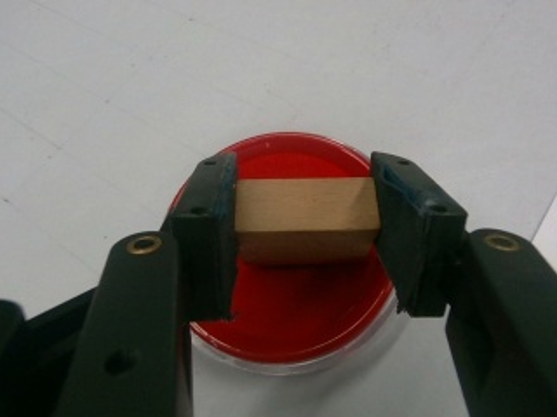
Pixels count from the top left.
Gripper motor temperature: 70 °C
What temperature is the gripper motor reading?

The gripper motor is reading 70 °C.

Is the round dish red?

Yes, it's red.

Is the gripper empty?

No, it has a wooden block between its jaws.

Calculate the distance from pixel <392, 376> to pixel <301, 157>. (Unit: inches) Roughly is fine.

3 inches

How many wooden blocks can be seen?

Just one.

